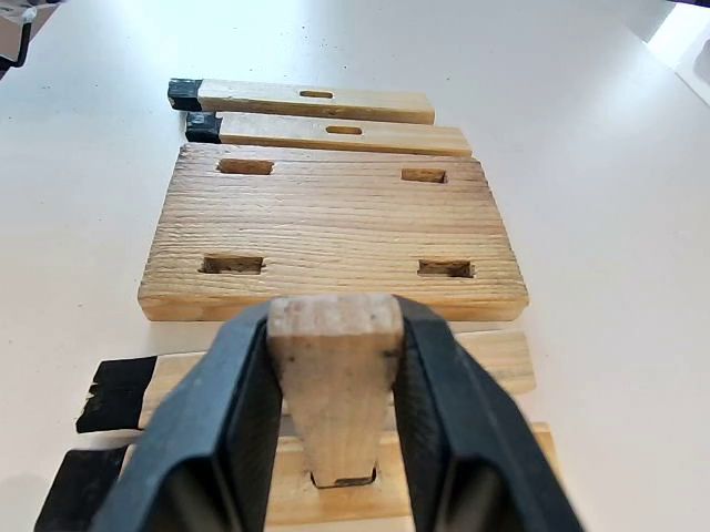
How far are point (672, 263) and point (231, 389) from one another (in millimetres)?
352

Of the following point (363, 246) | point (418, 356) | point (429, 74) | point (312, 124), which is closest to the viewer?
point (418, 356)

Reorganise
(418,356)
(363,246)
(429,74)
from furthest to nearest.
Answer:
(429,74)
(363,246)
(418,356)

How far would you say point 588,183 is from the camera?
30.8cm

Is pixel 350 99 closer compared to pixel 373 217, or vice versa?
pixel 373 217

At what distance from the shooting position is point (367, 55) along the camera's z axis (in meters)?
0.388

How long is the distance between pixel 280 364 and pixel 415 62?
42.6 centimetres

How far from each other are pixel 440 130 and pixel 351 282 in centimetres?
18.5

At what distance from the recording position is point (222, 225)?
8.07 inches

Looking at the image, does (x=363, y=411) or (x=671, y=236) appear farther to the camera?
(x=671, y=236)

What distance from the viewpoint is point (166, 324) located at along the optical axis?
0.648 feet

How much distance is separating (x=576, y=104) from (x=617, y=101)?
0.196ft

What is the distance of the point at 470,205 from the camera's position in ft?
0.793

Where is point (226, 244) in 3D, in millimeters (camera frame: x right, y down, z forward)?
(-70, -24, 198)

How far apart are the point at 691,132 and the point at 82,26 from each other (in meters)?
0.692

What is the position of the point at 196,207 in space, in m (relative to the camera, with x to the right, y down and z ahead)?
(-0.093, -0.048, 0.211)

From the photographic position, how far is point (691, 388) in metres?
0.216

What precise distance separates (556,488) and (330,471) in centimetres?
8.5

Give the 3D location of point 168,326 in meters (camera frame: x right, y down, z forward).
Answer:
(-0.103, 0.024, 0.197)

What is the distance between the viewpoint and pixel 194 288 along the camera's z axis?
7.17 inches

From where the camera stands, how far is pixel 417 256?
0.210 m

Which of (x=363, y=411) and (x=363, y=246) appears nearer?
(x=363, y=411)

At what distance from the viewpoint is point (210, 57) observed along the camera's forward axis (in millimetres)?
358
